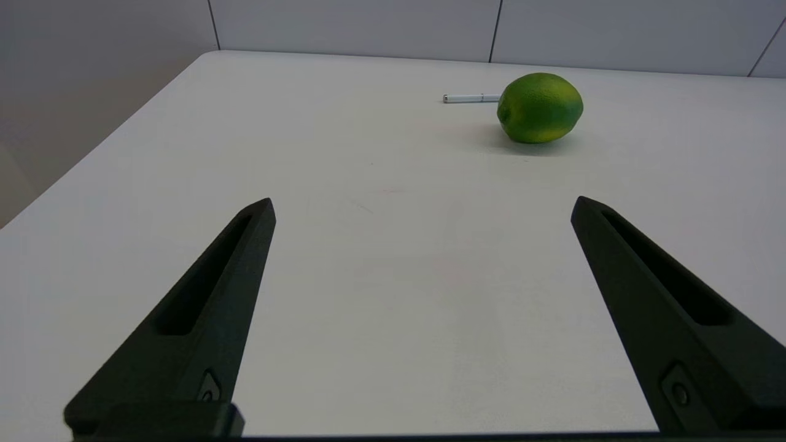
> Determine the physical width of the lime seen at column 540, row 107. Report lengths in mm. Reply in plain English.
The physical width of the lime seen at column 540, row 107 comes out to 76 mm.
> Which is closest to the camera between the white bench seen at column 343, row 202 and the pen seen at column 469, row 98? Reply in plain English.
Measured from the camera, the closer of the white bench seen at column 343, row 202 and the pen seen at column 469, row 98 is the white bench.
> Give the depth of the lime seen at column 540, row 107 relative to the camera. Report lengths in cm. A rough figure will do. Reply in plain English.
The lime seen at column 540, row 107 sits 37 cm from the camera.
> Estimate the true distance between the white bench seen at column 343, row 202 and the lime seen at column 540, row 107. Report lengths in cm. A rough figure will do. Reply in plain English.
Between the white bench seen at column 343, row 202 and the lime seen at column 540, row 107, the distance is 20 cm.
